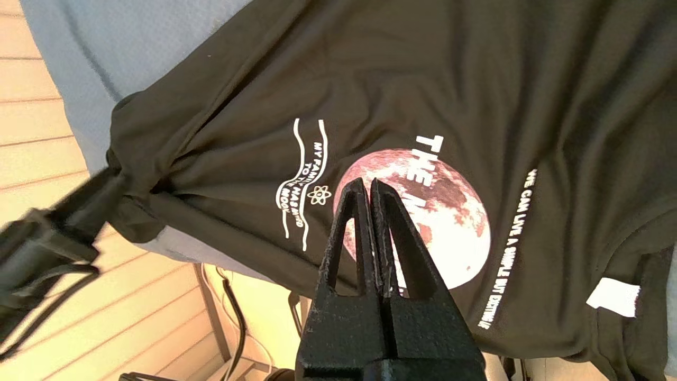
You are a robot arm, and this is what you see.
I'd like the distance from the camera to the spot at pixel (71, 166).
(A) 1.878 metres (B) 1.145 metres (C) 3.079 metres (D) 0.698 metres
B
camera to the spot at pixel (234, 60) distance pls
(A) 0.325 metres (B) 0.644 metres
A
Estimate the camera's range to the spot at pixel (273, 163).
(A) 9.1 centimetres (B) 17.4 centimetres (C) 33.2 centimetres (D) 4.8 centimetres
C
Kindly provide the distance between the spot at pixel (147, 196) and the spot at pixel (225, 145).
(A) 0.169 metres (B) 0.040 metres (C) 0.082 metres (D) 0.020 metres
A
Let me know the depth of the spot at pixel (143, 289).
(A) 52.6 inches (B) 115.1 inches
A
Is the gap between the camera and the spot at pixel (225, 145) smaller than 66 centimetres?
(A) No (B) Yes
B
